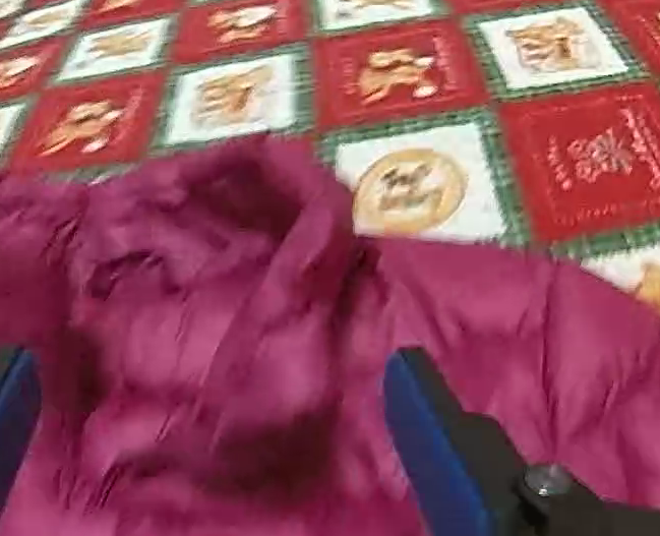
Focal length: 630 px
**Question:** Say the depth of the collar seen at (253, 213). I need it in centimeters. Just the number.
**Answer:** 23.0

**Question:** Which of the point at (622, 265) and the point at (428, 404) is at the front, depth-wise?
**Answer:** point at (428, 404)

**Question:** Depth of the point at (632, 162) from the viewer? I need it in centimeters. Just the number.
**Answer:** 26.2

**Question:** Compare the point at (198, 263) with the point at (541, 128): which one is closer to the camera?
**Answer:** point at (198, 263)

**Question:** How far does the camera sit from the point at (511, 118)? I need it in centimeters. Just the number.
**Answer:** 29.7

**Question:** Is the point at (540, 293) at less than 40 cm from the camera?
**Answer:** yes

